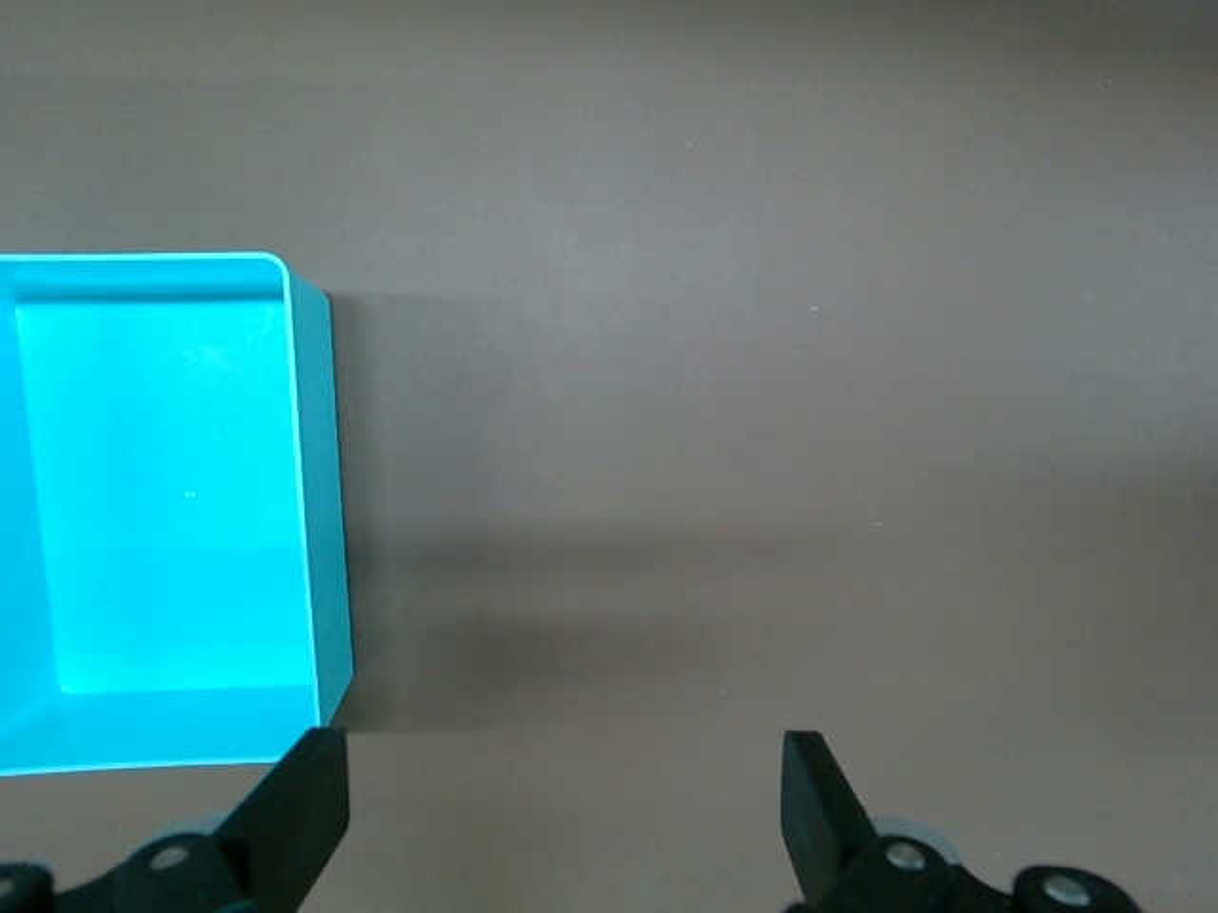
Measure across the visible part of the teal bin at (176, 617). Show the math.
Real size ≈ 32.5 cm
Opposite edges: (172, 256), (177, 763)
Size in pixels = √((177 − 172)² + (763 − 256)²) = 507 px
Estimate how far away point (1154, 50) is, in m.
0.546
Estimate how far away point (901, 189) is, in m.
0.549
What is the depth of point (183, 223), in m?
0.525
